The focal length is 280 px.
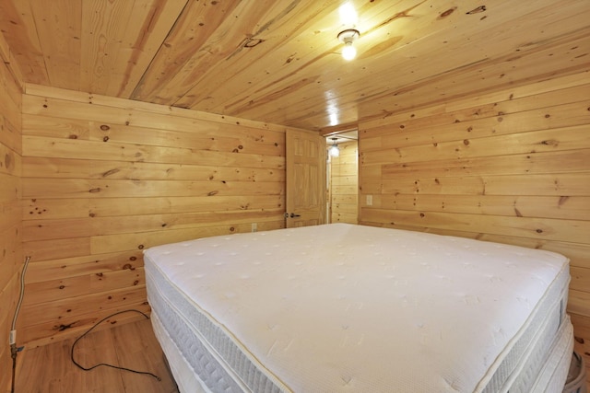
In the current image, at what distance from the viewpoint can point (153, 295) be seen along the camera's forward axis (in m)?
1.62

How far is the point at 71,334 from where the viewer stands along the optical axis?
2.29 meters

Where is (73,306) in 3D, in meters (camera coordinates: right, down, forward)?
(-1.83, 0.91, 2.33)

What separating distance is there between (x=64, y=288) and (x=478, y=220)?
3.49 m

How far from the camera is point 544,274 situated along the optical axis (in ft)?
4.39

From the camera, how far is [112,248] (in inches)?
97.7

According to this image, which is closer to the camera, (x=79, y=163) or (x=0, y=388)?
(x=0, y=388)

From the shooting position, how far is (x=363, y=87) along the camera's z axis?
7.46ft

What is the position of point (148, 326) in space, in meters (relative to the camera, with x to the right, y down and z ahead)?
(-1.29, 1.15, 2.48)

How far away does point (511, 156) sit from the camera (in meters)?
2.22

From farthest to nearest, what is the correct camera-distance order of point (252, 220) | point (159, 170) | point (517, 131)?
point (252, 220), point (159, 170), point (517, 131)

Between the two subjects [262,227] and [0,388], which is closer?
[0,388]

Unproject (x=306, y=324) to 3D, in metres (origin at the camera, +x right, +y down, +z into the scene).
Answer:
(0.03, 0.38, 0.84)

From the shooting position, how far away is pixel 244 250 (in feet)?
5.86

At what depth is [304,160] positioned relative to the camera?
12.1ft

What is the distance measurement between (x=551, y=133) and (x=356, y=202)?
3.31 metres

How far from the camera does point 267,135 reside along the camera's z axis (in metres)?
3.43

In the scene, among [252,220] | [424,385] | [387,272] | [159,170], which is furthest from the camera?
[252,220]

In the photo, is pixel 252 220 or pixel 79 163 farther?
pixel 252 220

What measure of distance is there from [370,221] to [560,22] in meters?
2.25

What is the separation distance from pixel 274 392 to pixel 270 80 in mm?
1949

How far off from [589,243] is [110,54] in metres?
3.27

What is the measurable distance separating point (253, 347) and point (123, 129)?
247 cm
